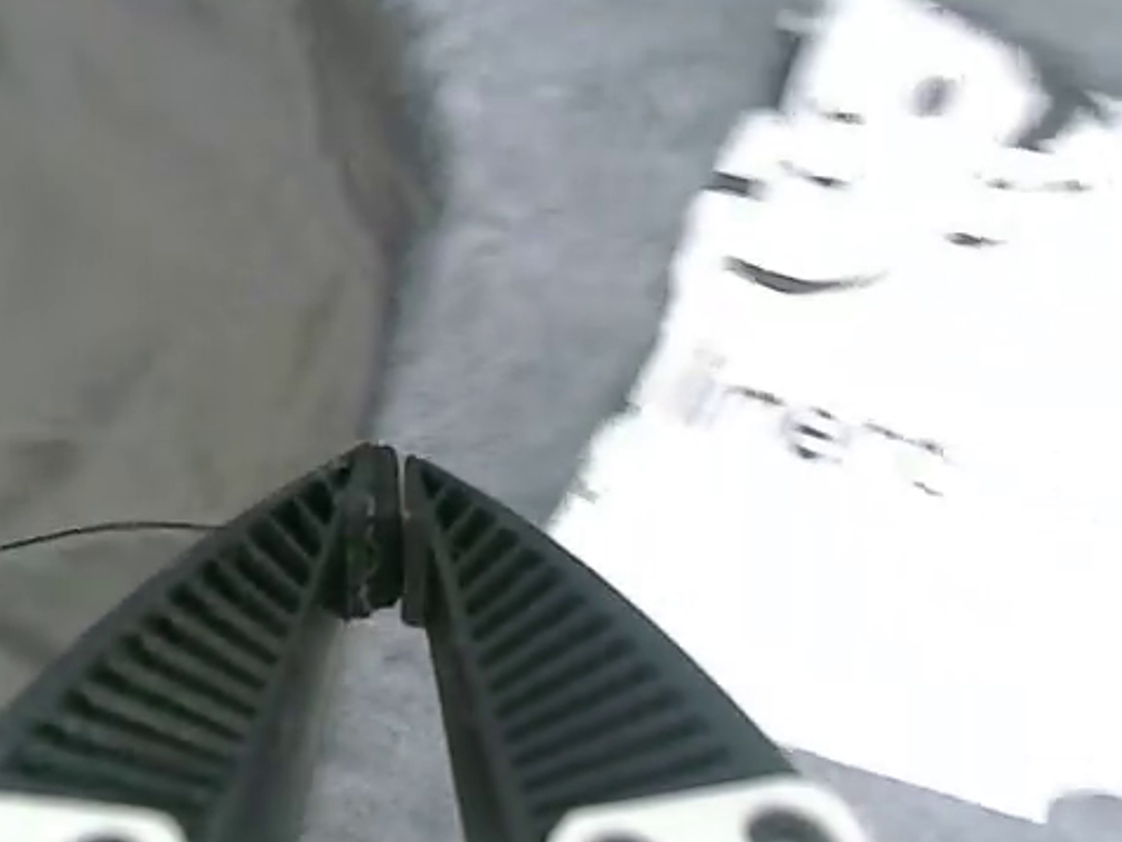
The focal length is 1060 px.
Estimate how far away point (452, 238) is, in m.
0.253
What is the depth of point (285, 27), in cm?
24.1
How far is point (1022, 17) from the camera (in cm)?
25.3
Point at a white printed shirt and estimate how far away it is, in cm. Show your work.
Location: (925, 450)
Opposite edges: (804, 750), (1091, 95)
Apparent size = √((1091 - 804)² + (750 - 95)²) = 715 px
Actual size ≈ 16.4 cm
Distance from the camera = focal length · actual size / apparent size = 1060 · 16.4 / 715 = 24.3 cm
